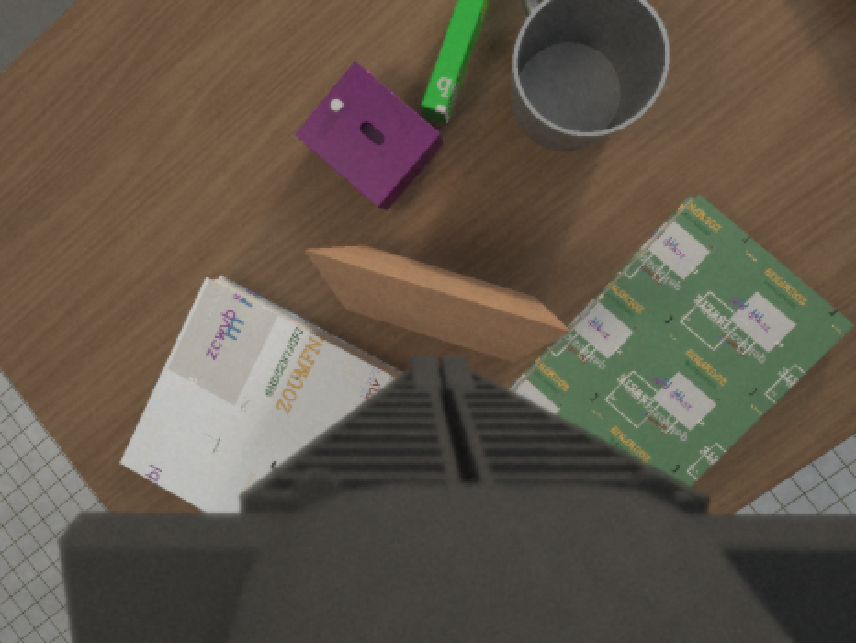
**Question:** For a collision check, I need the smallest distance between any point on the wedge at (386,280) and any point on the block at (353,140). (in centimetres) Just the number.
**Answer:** 2.7

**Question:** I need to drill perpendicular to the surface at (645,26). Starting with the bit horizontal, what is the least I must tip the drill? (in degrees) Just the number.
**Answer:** 2

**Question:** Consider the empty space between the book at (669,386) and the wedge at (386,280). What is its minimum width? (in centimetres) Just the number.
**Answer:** 1.0

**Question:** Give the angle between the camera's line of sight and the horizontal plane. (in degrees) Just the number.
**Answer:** 81

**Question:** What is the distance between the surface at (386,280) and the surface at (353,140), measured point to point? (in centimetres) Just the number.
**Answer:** 13.5

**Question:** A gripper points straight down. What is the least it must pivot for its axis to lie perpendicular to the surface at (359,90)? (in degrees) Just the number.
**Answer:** 0

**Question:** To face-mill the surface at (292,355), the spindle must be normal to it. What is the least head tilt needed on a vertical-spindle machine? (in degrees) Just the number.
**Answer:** 0

